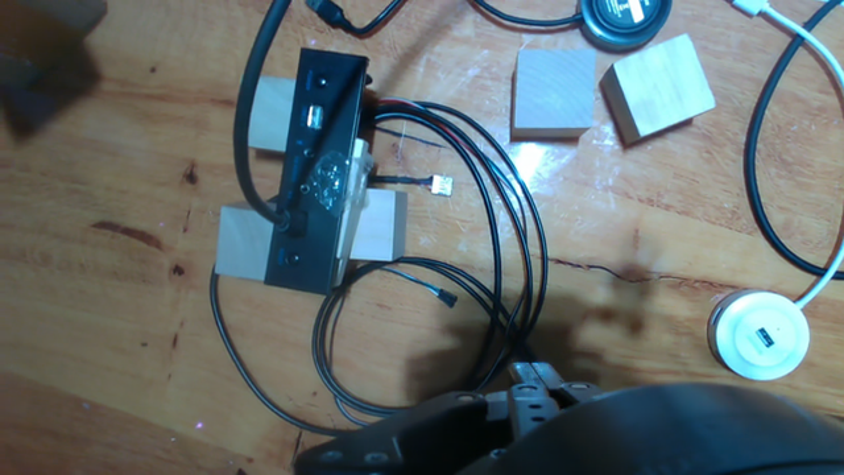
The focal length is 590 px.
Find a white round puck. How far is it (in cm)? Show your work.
Position in the image: (757, 321)
Opposite edges: (758, 290), (758, 379)
Span in the image = 379 − 290 = 89 px
Real span ≈ 5.9 cm
Depth = focal length × real span / span in the image = 590 × 5.9 / 89 = 39.1 cm
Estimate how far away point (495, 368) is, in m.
0.433
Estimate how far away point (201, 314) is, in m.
0.465
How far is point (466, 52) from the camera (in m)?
0.433
